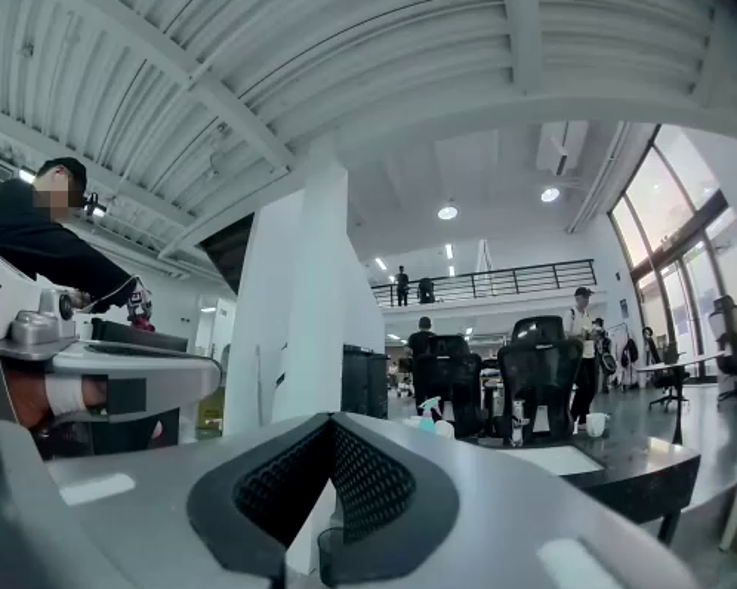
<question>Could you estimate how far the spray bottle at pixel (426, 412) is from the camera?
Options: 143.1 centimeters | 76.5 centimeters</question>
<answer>76.5 centimeters</answer>
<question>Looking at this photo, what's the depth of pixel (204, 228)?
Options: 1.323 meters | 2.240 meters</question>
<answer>2.240 meters</answer>
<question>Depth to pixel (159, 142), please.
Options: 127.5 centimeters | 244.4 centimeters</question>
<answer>127.5 centimeters</answer>
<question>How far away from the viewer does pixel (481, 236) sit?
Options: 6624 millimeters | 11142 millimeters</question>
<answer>6624 millimeters</answer>
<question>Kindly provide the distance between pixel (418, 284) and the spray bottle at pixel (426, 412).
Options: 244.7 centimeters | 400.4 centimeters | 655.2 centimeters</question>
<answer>655.2 centimeters</answer>
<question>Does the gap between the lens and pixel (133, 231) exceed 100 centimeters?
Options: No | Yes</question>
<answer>Yes</answer>
